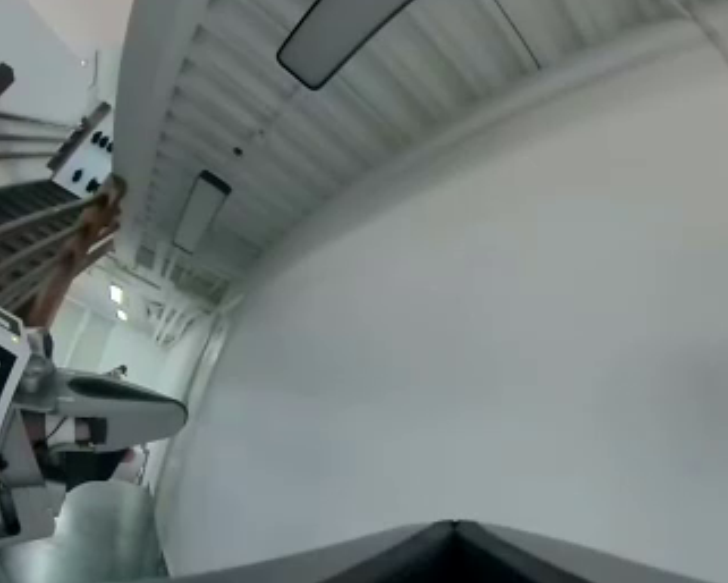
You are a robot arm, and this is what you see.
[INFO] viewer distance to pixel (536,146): 35 in
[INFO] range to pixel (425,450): 25 in
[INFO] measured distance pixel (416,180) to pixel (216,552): 71 in
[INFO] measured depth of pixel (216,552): 49 in
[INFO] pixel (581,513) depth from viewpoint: 13 in
